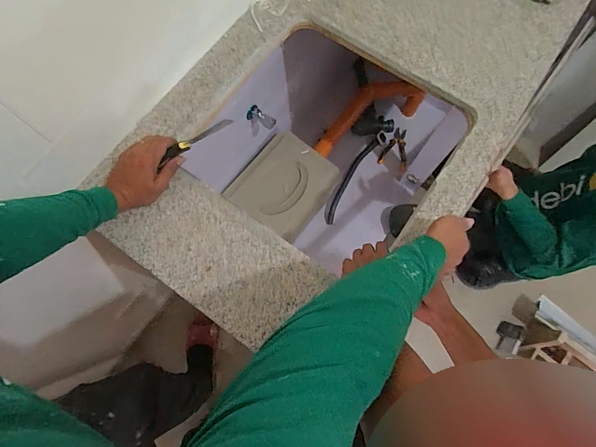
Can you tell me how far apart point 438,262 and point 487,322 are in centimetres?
113.0

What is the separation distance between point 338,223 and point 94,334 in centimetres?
86.6

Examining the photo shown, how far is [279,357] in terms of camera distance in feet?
0.897

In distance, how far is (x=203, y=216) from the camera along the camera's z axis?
0.630 metres

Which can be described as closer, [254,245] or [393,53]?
[254,245]

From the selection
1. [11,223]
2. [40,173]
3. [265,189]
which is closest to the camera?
[11,223]

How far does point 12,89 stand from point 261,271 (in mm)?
423

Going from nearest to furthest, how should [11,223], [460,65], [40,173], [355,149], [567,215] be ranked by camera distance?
[11,223]
[40,173]
[460,65]
[567,215]
[355,149]

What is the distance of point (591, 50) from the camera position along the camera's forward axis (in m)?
1.231

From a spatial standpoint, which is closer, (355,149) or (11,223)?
(11,223)

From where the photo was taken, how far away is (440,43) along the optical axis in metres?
0.731

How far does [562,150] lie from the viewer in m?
1.440

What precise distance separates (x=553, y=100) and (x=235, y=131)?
1.266 m

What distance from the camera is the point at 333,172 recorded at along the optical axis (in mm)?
1166

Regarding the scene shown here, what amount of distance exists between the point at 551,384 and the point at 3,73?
1392 mm

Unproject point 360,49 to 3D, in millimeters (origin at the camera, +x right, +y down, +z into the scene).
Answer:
(132, -365, 749)

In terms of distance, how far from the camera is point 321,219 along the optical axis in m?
1.360

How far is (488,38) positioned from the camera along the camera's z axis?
28.75 inches

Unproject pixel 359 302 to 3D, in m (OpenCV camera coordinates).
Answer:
(0.061, 0.077, 0.350)

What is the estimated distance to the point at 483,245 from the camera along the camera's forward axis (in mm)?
1082

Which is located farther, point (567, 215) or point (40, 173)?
point (567, 215)

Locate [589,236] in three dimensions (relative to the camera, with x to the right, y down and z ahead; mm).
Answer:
(676, 31, 825)

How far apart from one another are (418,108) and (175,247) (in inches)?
46.87
